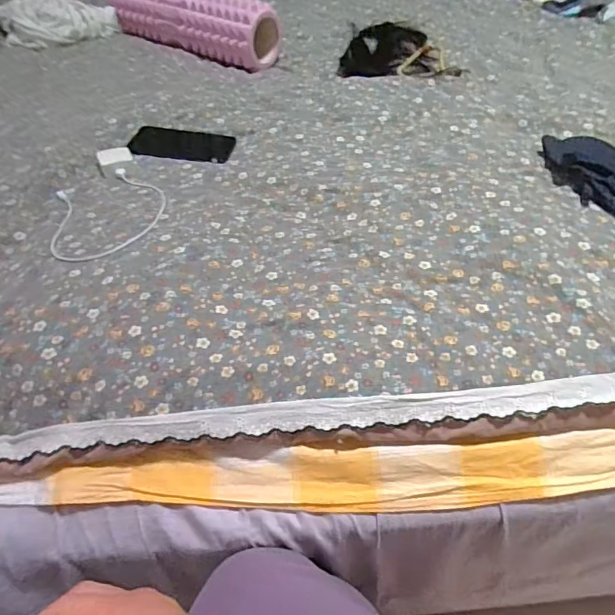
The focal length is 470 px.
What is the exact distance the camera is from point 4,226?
0.59 meters

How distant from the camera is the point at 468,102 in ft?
2.61

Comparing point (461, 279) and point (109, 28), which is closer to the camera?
point (461, 279)

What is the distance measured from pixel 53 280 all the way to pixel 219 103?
1.613 ft

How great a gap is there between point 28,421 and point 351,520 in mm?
321

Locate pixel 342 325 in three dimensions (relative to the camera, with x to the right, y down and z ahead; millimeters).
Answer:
(36, 18, 480)

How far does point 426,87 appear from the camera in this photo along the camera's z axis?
0.85 meters

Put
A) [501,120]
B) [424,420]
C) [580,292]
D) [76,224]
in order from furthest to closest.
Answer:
1. [501,120]
2. [76,224]
3. [580,292]
4. [424,420]

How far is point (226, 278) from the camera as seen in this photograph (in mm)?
519

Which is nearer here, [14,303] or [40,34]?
[14,303]

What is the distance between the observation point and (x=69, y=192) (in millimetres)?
663

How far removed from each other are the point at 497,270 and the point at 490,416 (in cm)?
16.8

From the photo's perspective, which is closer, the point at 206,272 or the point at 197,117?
the point at 206,272

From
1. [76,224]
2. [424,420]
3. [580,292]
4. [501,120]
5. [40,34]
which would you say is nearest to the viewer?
[424,420]

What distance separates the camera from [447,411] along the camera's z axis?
1.435 feet

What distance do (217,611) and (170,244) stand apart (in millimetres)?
373

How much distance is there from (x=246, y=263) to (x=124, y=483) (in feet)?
0.86

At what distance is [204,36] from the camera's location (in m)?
1.00

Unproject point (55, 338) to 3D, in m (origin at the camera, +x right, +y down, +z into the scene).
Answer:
(-0.247, 0.031, 0.458)

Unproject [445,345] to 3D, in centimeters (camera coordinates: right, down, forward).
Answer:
(13.7, 3.8, 46.2)

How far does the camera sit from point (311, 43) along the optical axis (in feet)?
3.50

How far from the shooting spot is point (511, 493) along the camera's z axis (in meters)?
0.44

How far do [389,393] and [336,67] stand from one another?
774 mm
